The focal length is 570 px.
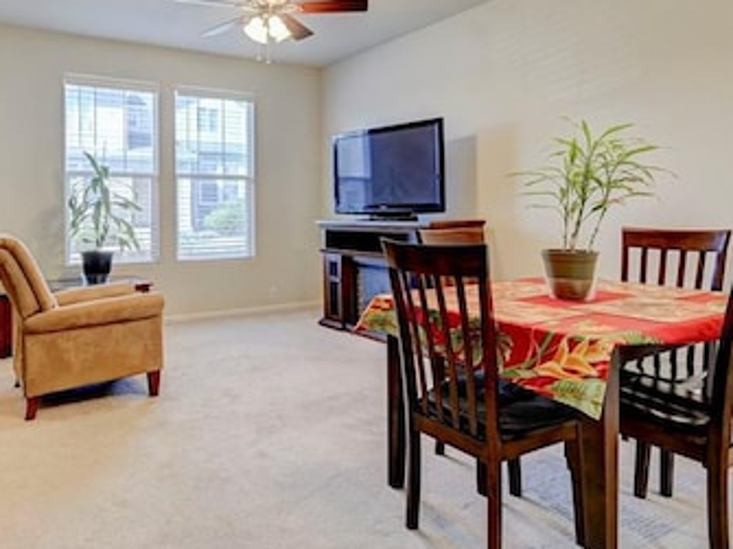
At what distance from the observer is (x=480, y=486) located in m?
2.35

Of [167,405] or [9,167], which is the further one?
[9,167]

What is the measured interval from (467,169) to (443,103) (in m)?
0.62

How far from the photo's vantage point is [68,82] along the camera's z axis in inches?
180

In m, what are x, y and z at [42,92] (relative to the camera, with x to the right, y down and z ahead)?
(-2.84, -1.59, 4.45)

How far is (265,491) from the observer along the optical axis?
2263 mm

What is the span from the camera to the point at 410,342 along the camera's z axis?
196 centimetres

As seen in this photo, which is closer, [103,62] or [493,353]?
[493,353]

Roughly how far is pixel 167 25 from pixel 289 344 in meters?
2.87

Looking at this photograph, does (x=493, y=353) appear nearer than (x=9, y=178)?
Yes

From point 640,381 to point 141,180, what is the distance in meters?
4.39

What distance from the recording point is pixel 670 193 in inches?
141

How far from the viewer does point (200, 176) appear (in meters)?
5.48

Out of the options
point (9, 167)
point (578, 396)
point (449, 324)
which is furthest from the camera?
point (9, 167)

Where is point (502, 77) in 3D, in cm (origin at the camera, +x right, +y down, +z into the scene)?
(98, -151, 442)

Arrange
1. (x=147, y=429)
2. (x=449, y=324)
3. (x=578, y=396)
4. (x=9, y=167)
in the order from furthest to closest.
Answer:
(x=9, y=167) → (x=147, y=429) → (x=449, y=324) → (x=578, y=396)

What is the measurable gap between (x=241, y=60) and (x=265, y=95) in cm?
45

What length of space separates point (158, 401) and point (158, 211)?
2.59 metres

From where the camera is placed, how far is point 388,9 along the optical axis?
445cm

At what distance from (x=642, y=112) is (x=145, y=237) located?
4.09m

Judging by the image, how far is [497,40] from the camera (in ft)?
14.5

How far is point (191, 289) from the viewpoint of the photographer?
5.49 metres

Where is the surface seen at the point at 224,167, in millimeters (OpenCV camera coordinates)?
(-1501, -1122, 5662)
